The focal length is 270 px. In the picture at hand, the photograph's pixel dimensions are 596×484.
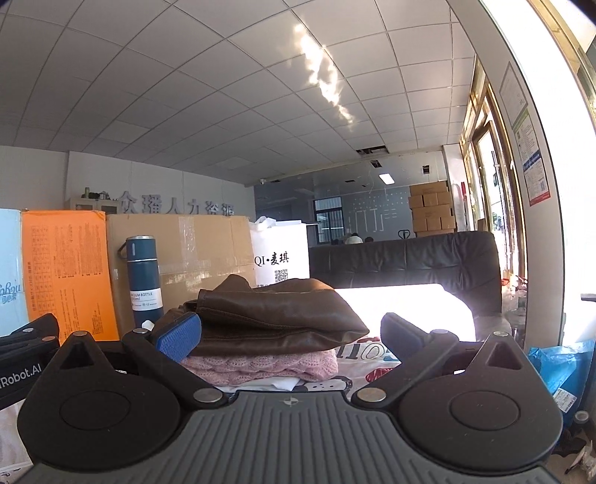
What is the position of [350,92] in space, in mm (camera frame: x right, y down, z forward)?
(703, -1770, 2784)

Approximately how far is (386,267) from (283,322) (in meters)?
1.614

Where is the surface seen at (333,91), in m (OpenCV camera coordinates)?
(0.504, -1.753, 2.742)

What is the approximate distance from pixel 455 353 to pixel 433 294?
503 millimetres

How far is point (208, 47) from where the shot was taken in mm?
1802

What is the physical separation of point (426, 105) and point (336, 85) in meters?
1.318

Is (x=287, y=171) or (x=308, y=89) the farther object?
(x=287, y=171)

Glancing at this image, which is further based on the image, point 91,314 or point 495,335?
point 91,314

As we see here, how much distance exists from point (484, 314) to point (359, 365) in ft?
4.565

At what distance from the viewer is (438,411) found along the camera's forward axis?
0.046 meters

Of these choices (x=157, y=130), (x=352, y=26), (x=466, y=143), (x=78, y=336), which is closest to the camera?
(x=78, y=336)

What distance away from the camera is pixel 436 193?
11.780 ft

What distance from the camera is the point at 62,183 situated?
2908 millimetres

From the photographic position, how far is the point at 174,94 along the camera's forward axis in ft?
7.993

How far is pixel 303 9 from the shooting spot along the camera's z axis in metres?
1.471

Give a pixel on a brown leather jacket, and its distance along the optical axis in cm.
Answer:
(275,316), 27.8 cm

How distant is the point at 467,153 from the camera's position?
3.801 metres

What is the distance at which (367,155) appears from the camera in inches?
199.34
